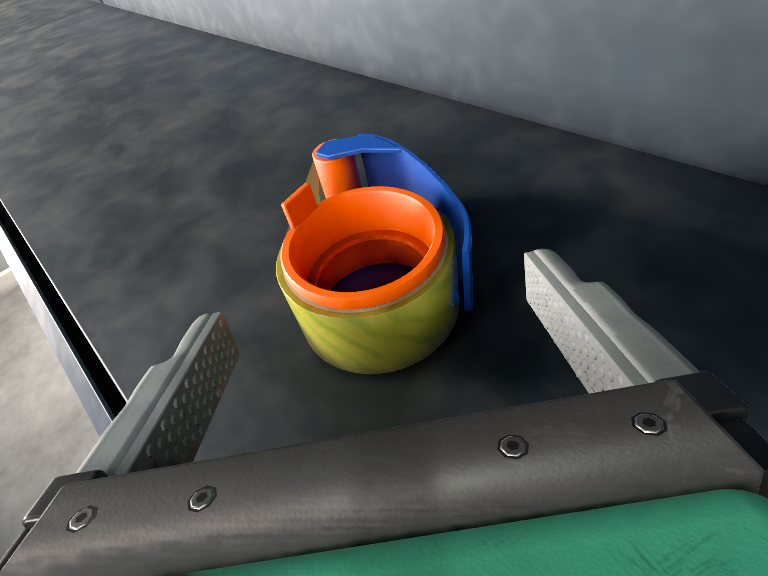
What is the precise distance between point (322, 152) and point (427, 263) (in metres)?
0.113

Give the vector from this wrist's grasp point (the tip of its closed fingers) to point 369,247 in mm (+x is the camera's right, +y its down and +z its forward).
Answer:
(-5, -30, 91)

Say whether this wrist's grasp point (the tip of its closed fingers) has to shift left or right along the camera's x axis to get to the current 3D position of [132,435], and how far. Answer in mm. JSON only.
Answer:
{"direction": "left", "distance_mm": 59}

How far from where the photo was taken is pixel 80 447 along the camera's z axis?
161.1 cm

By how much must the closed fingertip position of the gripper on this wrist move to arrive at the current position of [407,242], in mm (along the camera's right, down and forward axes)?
(16, -31, 73)

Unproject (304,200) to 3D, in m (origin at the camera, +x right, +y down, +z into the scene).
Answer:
(-0.039, -0.043, 0.216)

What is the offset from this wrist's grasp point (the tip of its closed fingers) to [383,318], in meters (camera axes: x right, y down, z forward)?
(0.003, 0.006, 0.019)

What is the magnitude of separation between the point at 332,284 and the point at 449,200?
8.5 cm

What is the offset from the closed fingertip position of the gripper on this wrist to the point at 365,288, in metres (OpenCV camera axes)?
(-0.007, -0.006, 0.090)

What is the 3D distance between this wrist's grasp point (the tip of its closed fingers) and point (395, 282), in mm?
21

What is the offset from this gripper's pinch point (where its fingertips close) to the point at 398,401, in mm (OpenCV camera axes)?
(10, 47, 42)

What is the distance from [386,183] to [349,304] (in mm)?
126

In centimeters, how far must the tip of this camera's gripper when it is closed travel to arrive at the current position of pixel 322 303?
3.2

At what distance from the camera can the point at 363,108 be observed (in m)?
0.408

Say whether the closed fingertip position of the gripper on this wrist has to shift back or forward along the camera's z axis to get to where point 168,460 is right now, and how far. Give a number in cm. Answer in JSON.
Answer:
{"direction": "back", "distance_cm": 5.0}

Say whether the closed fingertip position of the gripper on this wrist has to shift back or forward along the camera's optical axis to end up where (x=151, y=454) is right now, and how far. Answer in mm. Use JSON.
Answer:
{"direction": "back", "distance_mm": 57}

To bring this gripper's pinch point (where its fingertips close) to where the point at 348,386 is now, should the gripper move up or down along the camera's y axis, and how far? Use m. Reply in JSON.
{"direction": "down", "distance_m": 0.042}

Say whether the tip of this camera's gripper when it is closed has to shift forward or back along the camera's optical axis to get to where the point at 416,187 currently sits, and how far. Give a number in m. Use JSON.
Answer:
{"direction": "forward", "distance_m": 0.090}

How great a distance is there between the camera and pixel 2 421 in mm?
1747

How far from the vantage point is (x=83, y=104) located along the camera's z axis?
534 millimetres
